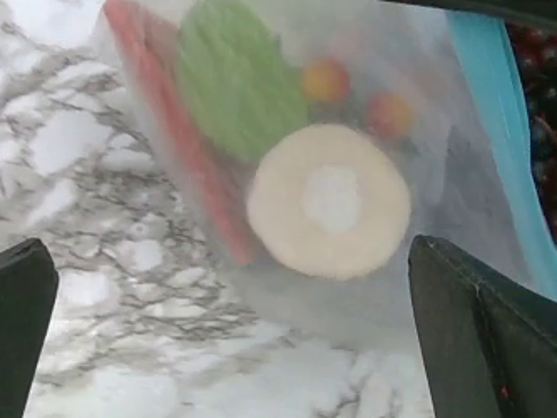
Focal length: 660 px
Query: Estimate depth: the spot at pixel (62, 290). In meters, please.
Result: About 0.436 meters.
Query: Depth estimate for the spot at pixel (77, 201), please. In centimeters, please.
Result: About 44.6 centimeters.
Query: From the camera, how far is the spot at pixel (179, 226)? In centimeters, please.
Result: About 44.8 centimeters.
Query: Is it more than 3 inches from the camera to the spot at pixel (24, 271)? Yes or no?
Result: Yes.
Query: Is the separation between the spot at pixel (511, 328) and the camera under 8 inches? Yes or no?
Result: Yes.
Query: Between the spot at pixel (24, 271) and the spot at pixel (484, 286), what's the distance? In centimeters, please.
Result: About 8.5 centimeters.
